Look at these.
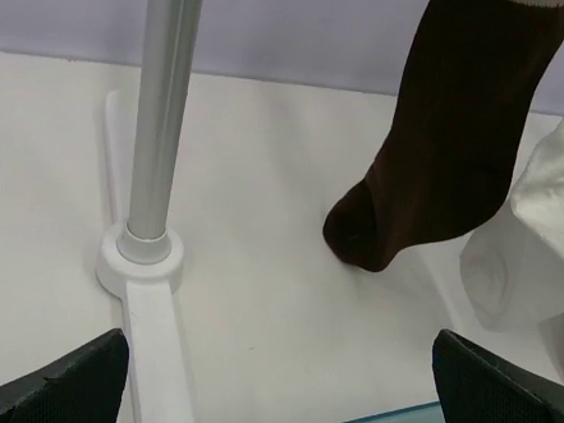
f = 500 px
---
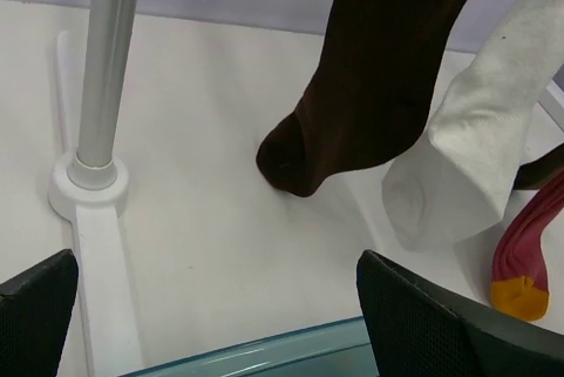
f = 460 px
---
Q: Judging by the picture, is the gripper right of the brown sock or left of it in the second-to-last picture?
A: left
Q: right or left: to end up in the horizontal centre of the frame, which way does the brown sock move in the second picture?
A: left
